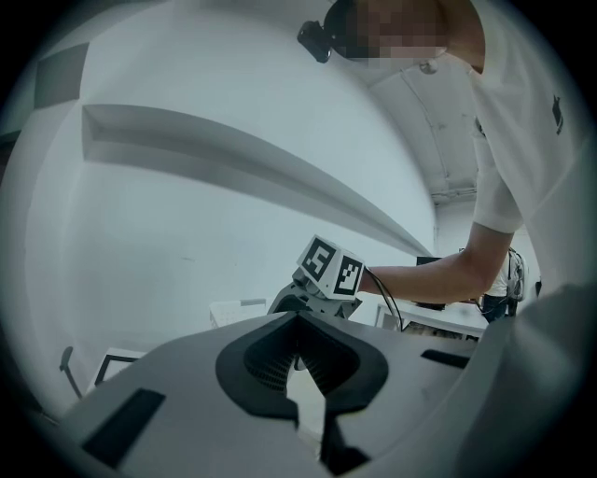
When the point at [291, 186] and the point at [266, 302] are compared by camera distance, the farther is the point at [291, 186].
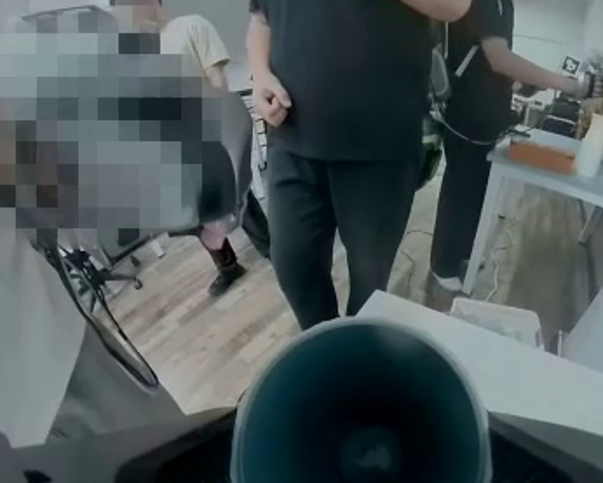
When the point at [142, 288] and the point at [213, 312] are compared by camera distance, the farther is the point at [142, 288].
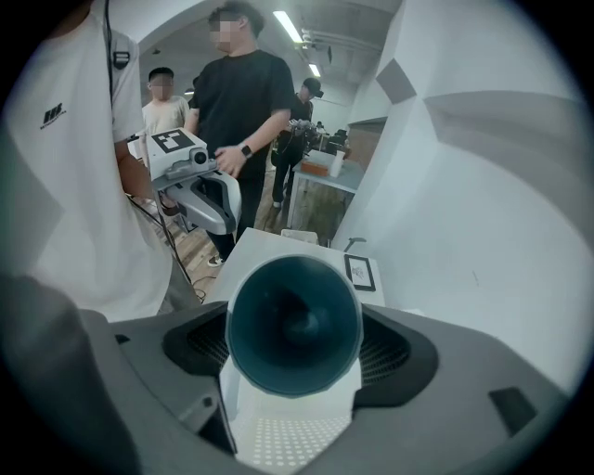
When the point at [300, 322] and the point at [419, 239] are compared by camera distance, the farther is the point at [419, 239].
